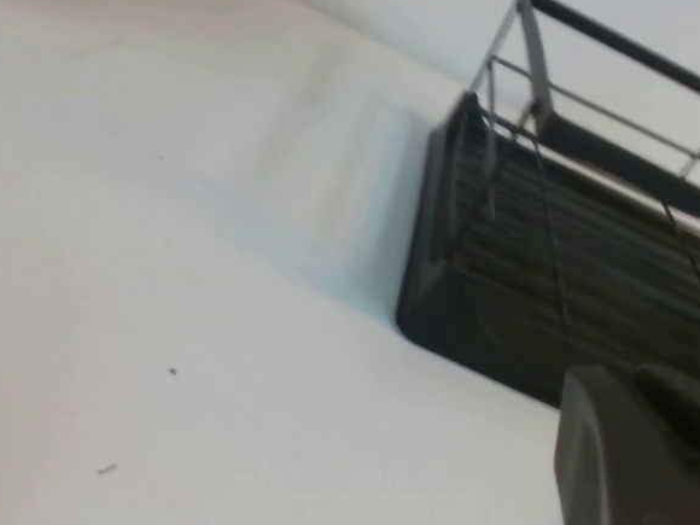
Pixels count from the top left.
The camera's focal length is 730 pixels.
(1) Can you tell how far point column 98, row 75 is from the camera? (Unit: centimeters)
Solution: Approximately 46.9 cm.
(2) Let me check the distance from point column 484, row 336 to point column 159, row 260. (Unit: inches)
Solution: Somewhere around 6.5 in.
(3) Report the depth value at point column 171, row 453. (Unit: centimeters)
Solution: Roughly 26.9 cm from the viewpoint.
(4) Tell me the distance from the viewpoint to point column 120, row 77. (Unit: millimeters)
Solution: Close to 478 mm.
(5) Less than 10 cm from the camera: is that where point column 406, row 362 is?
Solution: No
